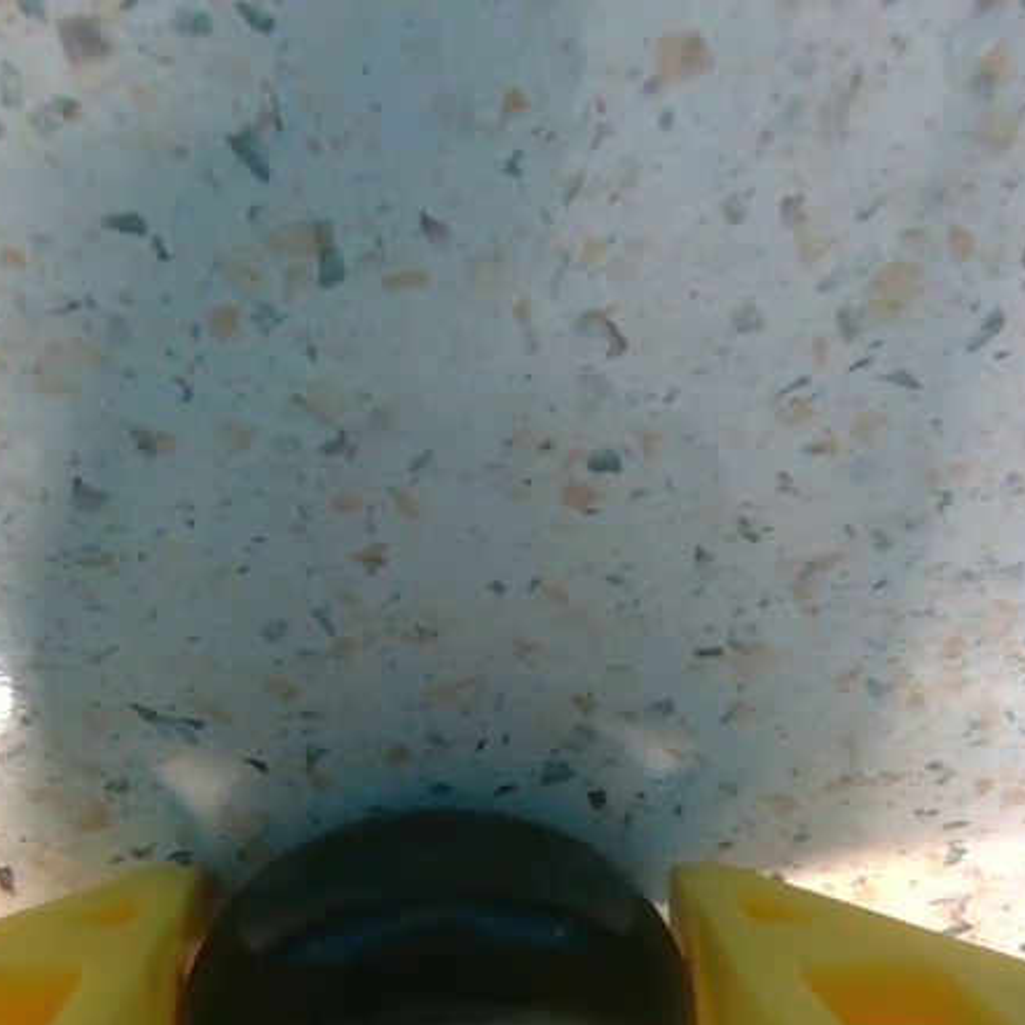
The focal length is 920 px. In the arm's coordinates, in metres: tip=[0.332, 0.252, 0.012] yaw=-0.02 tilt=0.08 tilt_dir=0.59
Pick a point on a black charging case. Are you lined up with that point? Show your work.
Black charging case: pixel (436, 970)
Spot straight below the gripper: (435, 911)
Gap right in the picture ≈ -0.001 m
Gap up in the picture ≈ 0.009 m, ignoring height (the point only appears below the landing spot because of the viewpoint)
Picture right, in the arm's axes = (cos(yaw), sin(yaw)) = (cos(-0.02), sin(-0.02)) = (1.000, -0.020)
Picture up, in the arm's axes = (-sin(yaw), cos(yaw)) = (0.020, 1.000)
Move = gap right * picture right + gap up * picture up = -0.001 * (1.000, -0.020) + 0.009 * (0.020, 1.000) = (-0.001, 0.009) m
New position = tip + move = (0.332, 0.252) + (-0.001, 0.009) = (0.331, 0.261) m
Length of the move = sqrt((-0.001)^2 + 0.009^2) = 0.009 m
Lined up (within 0.02 m)? 0.009 < 0.02, so yes
